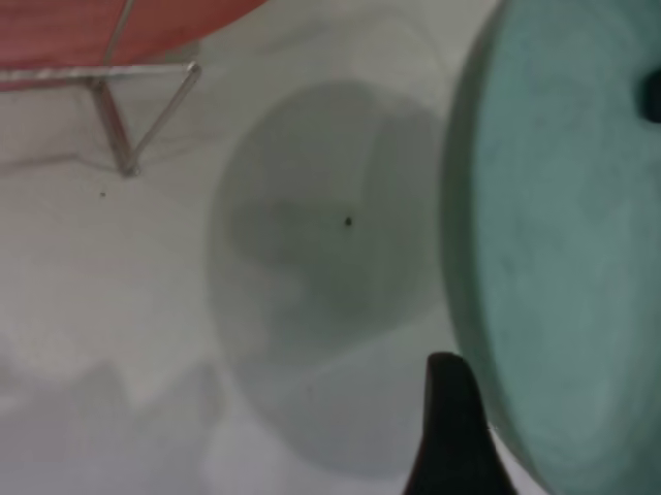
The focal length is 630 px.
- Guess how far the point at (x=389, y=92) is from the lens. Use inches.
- The depth is 10.0in.
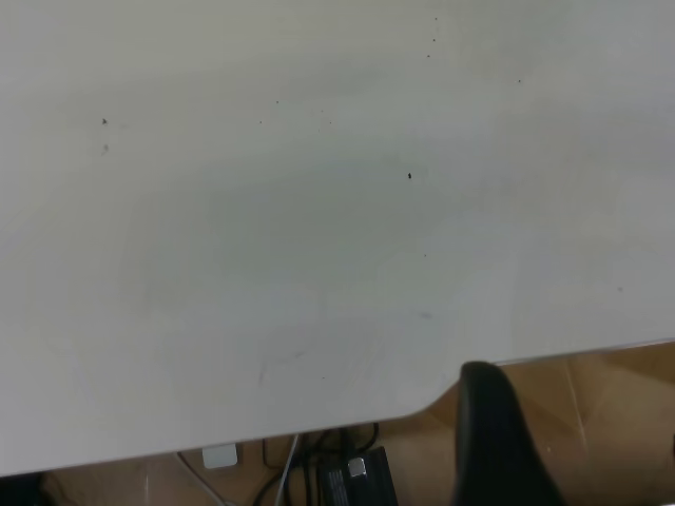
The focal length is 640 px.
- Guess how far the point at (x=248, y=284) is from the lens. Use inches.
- The depth is 16.4in.
